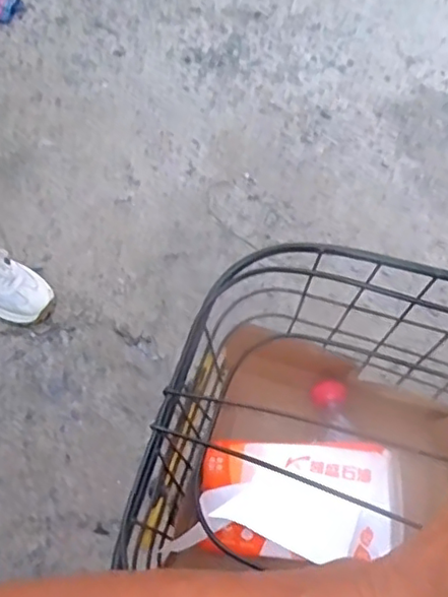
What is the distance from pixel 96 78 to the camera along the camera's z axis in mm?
1447

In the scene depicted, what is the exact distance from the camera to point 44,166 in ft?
4.423

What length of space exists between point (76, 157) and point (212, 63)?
0.435 m

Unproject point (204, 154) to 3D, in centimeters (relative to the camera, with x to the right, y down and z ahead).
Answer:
(-4.4, -32.5, 137.0)

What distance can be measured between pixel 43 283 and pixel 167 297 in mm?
245

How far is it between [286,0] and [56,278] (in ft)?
3.293

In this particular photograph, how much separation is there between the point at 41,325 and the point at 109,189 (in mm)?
341

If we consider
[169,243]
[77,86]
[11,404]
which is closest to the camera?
[11,404]

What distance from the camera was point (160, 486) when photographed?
0.464m

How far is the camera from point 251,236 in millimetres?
1314

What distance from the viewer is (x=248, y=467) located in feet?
1.700

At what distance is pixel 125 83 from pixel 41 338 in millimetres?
674

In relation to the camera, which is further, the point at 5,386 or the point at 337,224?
the point at 337,224

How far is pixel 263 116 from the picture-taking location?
1445 millimetres

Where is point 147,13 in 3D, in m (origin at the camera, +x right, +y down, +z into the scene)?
(-0.202, -0.756, 1.583)

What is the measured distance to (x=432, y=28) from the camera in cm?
162.3

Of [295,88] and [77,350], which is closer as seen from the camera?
[77,350]

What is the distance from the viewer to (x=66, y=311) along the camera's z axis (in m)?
1.196

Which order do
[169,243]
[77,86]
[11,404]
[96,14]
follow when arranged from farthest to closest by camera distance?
1. [96,14]
2. [77,86]
3. [169,243]
4. [11,404]

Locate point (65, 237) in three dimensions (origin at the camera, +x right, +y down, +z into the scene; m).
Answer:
(-0.334, -0.130, 1.271)

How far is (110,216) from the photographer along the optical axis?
128.9cm

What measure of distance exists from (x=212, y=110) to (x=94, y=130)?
280mm
